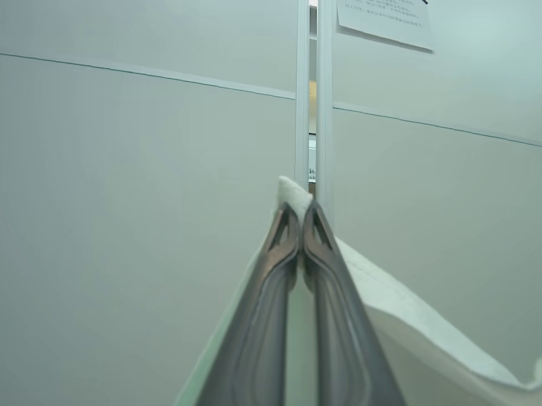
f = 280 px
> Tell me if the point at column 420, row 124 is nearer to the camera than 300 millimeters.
no
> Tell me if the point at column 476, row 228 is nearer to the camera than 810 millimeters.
yes
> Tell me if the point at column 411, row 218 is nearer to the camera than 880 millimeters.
yes
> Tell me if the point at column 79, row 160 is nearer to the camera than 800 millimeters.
yes
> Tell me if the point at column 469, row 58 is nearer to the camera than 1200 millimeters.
yes
